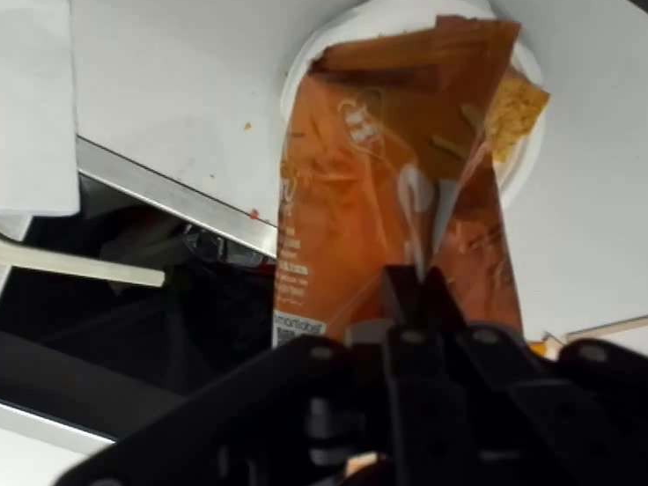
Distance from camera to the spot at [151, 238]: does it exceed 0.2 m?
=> Yes
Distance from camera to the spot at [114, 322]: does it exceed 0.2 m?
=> Yes
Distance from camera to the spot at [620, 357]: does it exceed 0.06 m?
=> Yes
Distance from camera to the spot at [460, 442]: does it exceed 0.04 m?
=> Yes
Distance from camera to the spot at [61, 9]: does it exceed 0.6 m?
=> No
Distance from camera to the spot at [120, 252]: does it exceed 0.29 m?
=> Yes
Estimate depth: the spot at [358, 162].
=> 0.166 m
